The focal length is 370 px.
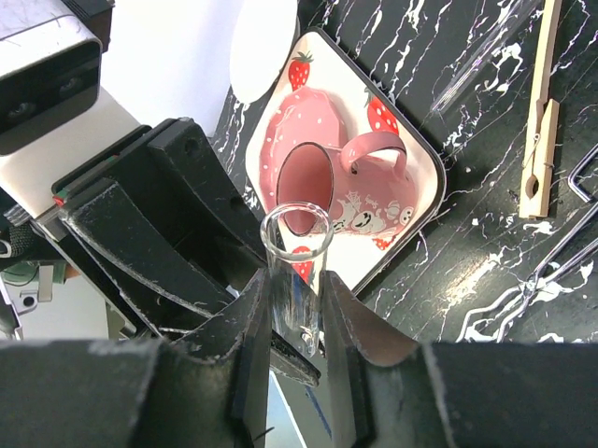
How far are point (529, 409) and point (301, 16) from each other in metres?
0.64

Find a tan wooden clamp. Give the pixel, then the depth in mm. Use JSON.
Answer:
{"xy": [540, 122], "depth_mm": 278}

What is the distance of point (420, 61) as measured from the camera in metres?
0.38

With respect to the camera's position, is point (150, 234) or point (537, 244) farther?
point (537, 244)

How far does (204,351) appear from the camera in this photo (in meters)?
0.07

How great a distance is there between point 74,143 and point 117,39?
0.64m

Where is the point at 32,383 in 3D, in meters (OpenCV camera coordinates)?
(-0.024, 0.014, 0.032)

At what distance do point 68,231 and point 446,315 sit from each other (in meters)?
0.32

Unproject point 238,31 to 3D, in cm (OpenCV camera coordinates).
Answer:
(-11.3, -34.9, 64.3)

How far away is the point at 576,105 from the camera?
269 millimetres

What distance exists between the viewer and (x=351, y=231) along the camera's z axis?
0.34m

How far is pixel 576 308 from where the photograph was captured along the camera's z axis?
0.864 ft

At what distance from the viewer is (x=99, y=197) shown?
13.1cm

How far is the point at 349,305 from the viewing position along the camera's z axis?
0.10 m

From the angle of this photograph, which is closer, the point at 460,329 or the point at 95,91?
the point at 95,91

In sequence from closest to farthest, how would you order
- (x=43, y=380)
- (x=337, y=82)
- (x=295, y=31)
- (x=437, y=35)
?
(x=43, y=380)
(x=437, y=35)
(x=337, y=82)
(x=295, y=31)

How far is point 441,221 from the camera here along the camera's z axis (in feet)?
1.17

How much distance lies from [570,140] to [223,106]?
66.5cm
